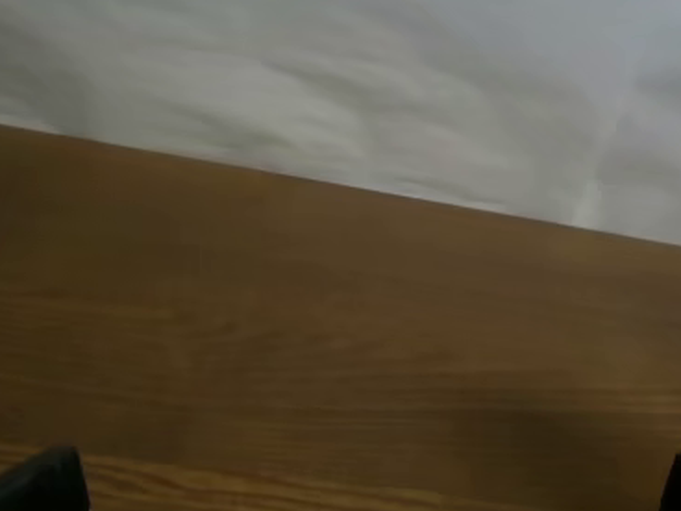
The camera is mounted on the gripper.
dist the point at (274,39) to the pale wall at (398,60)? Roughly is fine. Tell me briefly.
About 0.12 m.

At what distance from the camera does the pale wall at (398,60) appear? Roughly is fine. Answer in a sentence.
I'd estimate 0.58 m.

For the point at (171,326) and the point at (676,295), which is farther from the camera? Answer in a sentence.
The point at (676,295) is deeper.

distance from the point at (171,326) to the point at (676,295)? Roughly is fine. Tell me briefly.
Close to 0.46 m.

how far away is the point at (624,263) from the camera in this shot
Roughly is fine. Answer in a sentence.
It's 0.60 m away.

